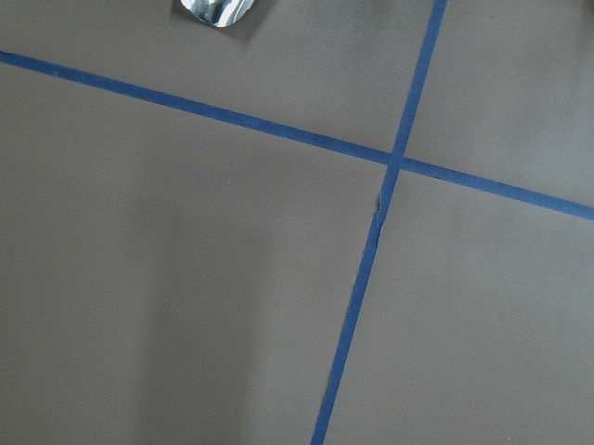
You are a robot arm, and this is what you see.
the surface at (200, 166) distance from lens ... 0.352 m
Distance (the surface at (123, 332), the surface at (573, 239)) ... 0.376 m
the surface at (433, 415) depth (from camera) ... 0.353 m
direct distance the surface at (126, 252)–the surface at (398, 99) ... 0.256 m
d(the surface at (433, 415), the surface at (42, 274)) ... 0.344 m
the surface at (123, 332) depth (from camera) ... 0.355 m
